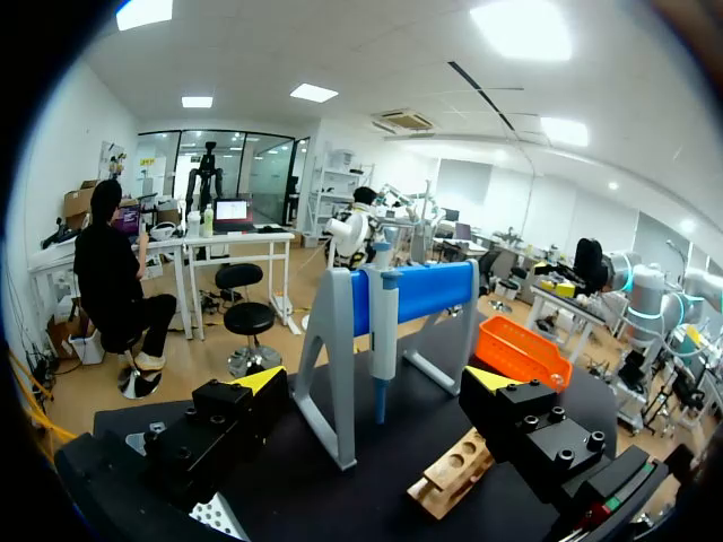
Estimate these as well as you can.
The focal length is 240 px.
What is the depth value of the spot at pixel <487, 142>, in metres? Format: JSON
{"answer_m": 3.23}

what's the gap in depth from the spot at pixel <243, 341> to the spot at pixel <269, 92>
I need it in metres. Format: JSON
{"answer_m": 1.01}

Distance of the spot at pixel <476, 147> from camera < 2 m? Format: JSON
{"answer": false}

